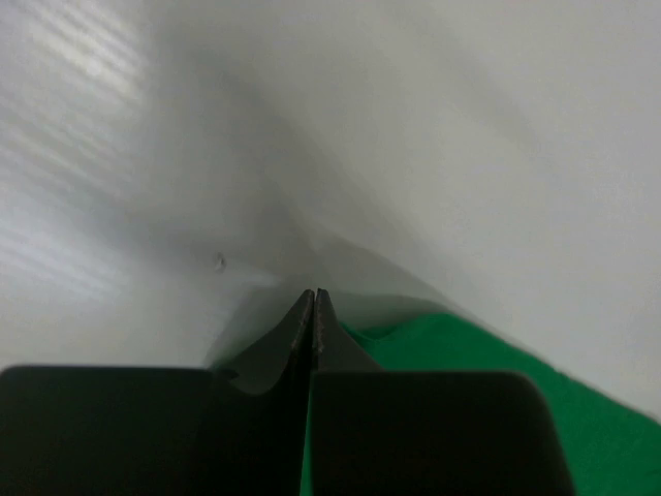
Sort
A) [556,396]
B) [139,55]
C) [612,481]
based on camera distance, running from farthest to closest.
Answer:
1. [612,481]
2. [556,396]
3. [139,55]

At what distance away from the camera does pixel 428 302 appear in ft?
0.595

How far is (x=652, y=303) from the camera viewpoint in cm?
23.3

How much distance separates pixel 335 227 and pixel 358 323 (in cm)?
4.6

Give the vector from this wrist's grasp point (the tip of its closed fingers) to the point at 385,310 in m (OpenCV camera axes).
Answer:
(0.030, 0.009, 0.027)

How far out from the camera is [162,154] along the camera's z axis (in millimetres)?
125

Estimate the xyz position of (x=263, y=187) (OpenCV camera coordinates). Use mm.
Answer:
(-23, -22, 139)

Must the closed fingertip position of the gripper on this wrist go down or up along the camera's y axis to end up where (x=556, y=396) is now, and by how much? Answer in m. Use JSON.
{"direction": "down", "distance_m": 0.068}

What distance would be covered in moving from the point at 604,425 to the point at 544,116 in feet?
0.733

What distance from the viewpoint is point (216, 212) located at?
0.138 meters

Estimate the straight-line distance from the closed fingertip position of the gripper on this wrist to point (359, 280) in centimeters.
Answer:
2.5

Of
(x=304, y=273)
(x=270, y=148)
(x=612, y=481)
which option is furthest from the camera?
(x=612, y=481)

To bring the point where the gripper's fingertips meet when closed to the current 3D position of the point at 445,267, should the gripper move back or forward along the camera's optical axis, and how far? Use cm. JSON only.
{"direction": "forward", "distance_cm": 2.7}

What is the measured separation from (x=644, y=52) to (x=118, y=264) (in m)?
0.219

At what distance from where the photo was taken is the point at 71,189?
0.122 metres

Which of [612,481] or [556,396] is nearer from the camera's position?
[556,396]

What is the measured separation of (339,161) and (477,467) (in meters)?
0.124

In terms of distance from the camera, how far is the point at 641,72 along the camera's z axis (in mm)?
168

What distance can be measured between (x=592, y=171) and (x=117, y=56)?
7.51 inches

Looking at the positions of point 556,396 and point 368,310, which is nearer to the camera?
point 368,310

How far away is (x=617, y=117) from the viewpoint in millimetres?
173

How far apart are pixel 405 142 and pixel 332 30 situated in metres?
0.045

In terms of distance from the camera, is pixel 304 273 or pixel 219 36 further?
pixel 304 273

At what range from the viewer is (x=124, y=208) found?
0.421 ft

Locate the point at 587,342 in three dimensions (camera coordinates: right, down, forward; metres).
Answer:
(0.146, 0.052, 0.229)

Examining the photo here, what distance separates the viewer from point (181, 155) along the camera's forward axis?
12.7cm

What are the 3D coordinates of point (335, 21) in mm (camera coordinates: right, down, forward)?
(1, -72, 125)
